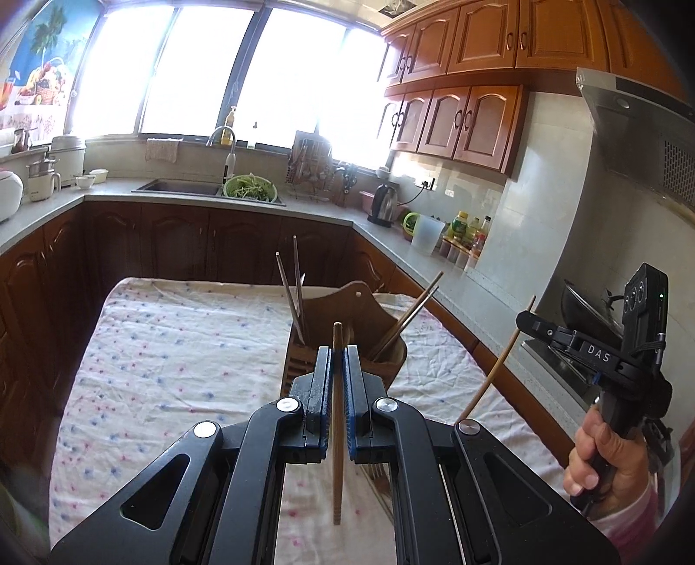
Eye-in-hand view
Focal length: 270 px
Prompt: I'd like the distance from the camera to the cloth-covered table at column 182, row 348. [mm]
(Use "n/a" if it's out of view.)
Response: About 386 millimetres.

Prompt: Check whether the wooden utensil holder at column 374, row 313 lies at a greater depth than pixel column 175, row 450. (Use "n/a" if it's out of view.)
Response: Yes.

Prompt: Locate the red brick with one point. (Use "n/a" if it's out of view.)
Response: n/a

